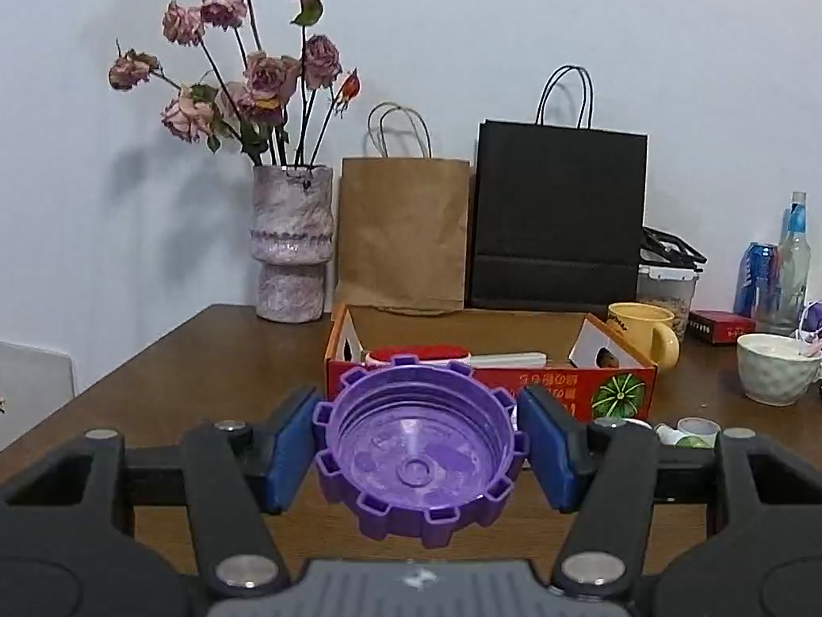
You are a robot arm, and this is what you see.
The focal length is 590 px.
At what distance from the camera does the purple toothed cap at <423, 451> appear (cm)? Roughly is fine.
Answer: 14 centimeters.
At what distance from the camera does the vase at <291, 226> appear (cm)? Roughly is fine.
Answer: 86 centimeters.
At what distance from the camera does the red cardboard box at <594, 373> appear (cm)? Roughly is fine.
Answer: 55 centimeters.
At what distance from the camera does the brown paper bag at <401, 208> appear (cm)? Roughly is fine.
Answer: 92 centimeters.
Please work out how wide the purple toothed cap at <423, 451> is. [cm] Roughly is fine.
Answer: 5 centimeters.
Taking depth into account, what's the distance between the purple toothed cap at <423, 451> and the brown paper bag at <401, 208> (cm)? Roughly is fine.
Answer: 79 centimeters.
